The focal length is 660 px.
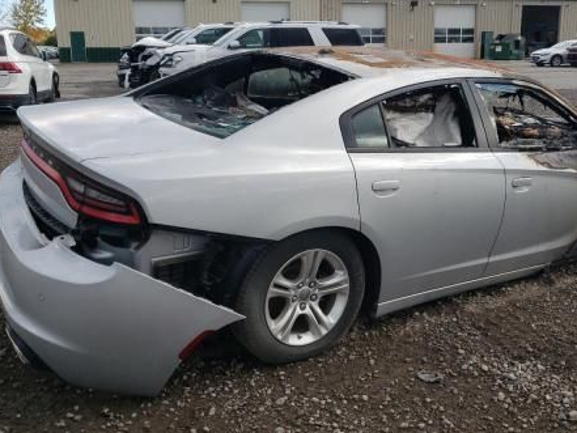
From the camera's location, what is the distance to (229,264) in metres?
2.85

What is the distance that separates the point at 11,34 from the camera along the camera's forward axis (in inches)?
427

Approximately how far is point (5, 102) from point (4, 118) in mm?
1915

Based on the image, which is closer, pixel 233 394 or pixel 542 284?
pixel 233 394

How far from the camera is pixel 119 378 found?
8.94 feet

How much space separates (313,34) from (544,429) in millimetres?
12117

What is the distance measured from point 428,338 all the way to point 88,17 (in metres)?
36.9

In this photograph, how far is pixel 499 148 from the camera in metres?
3.70

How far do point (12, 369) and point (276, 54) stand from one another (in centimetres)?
226

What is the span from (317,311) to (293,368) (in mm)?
295

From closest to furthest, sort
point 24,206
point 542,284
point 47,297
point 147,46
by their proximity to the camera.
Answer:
point 47,297
point 24,206
point 542,284
point 147,46

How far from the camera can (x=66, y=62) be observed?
36.6m

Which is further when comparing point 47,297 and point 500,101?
point 500,101

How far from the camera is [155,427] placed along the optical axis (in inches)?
109

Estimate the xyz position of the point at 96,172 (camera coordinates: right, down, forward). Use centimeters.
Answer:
(-75, -18, 265)

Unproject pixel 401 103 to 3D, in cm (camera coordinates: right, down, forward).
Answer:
(59, -59, 343)

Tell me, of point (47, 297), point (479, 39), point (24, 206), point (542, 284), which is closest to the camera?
point (47, 297)

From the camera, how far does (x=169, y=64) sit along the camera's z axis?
45.2 feet

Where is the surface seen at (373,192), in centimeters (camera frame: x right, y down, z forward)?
(40, -11, 312)

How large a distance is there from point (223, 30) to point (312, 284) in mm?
14439

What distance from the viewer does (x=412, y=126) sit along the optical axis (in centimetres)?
352

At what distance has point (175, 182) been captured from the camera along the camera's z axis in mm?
2663

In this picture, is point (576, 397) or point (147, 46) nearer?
point (576, 397)
